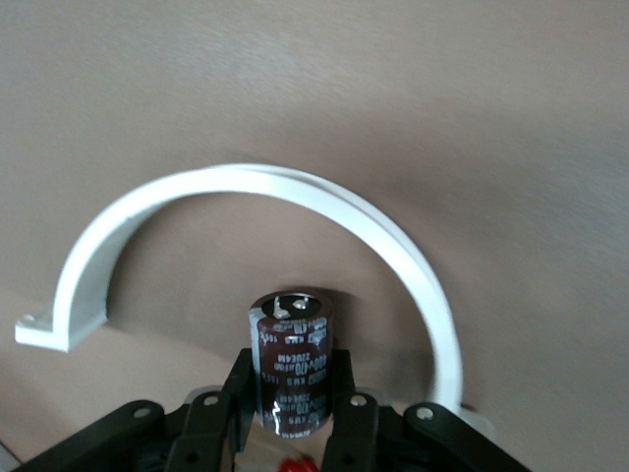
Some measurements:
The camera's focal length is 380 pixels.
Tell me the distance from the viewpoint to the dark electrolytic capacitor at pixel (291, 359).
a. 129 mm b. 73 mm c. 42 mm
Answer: a
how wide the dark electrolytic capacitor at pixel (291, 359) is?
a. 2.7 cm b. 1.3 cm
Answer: a
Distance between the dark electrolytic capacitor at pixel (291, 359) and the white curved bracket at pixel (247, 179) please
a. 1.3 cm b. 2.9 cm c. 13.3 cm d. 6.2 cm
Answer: d
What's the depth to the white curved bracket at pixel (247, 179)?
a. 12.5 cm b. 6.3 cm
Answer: a
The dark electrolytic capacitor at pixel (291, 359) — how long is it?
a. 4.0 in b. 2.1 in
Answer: b
